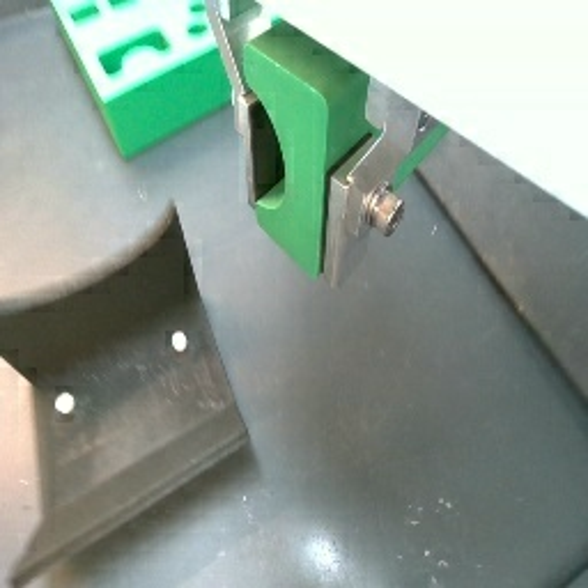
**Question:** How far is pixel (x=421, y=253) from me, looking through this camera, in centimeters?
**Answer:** 28.9

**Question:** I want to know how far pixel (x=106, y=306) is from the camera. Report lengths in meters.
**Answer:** 0.228

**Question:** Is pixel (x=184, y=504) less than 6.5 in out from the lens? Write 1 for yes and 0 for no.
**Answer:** 0

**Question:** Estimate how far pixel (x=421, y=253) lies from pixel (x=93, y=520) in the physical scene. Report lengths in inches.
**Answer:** 10.2

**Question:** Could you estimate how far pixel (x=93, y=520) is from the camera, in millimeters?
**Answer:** 177

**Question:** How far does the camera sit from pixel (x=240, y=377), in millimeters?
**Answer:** 245

